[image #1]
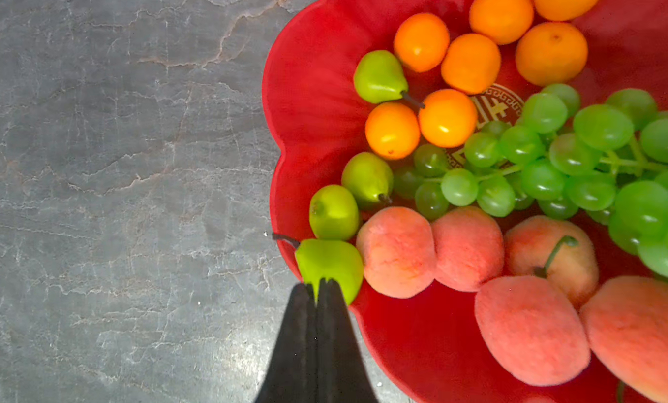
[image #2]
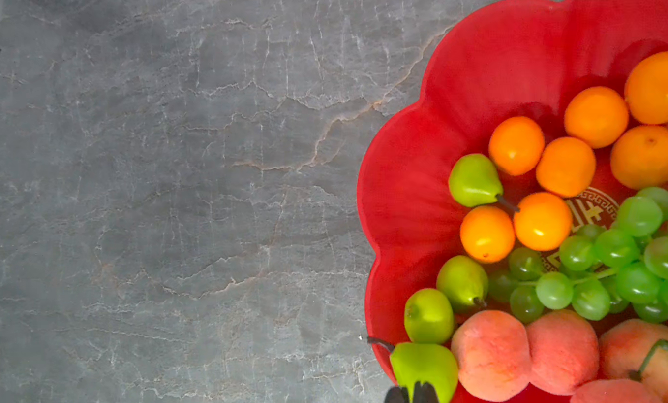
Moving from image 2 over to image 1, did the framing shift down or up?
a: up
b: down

b: down

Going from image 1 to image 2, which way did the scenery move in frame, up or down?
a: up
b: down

b: down

